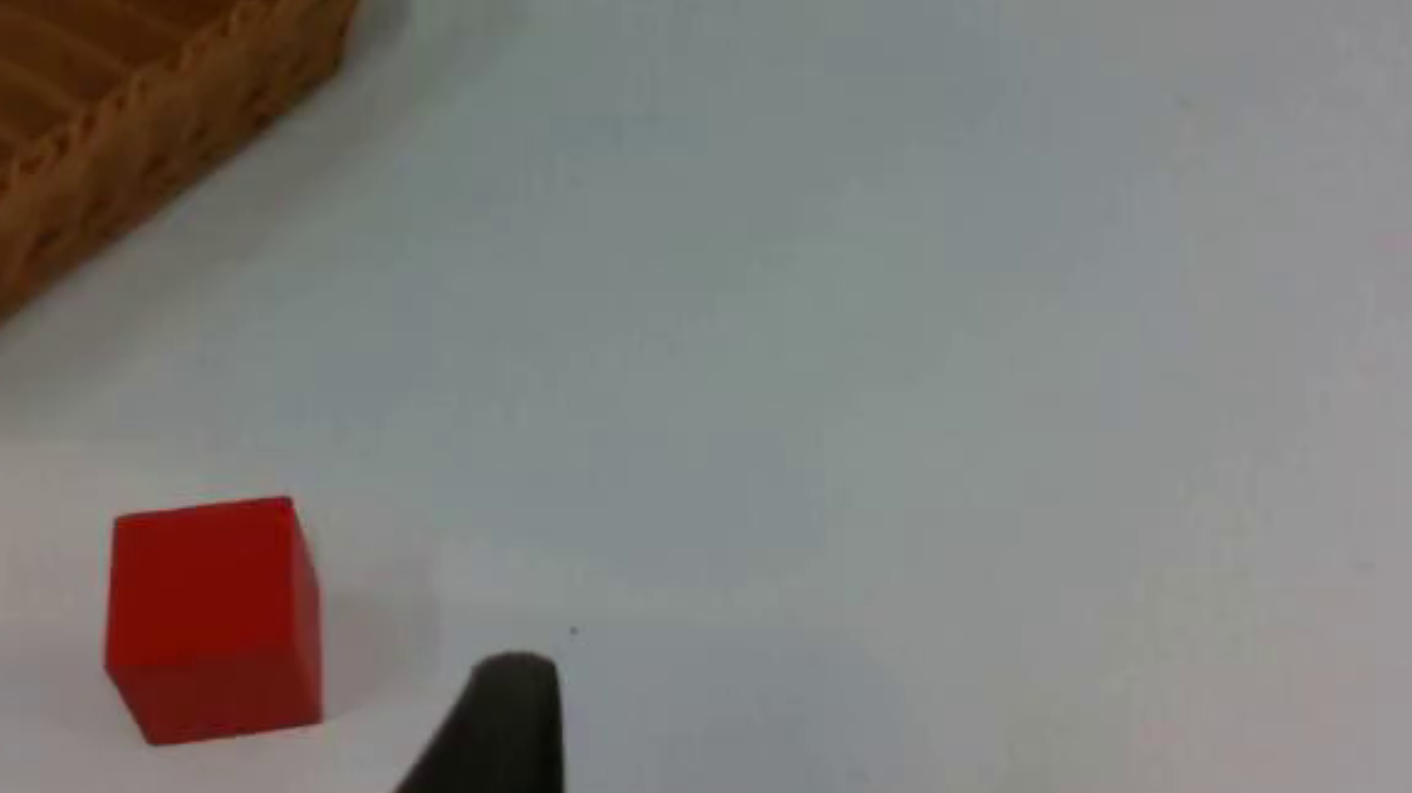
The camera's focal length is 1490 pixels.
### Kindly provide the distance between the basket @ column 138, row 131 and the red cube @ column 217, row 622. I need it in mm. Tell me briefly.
Best guess: 199 mm.

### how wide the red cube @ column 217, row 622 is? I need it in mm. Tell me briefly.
Best guess: 60 mm.

